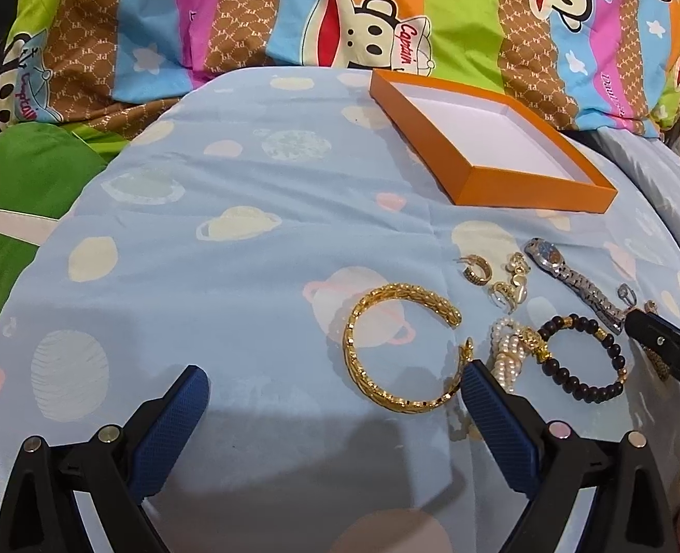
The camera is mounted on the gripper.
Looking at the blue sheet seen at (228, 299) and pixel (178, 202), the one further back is pixel (178, 202).
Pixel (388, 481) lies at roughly ninety-nine millimetres from the camera.
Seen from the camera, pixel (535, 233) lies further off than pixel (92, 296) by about sixty-eight millimetres.
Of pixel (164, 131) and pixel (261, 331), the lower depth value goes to pixel (261, 331).
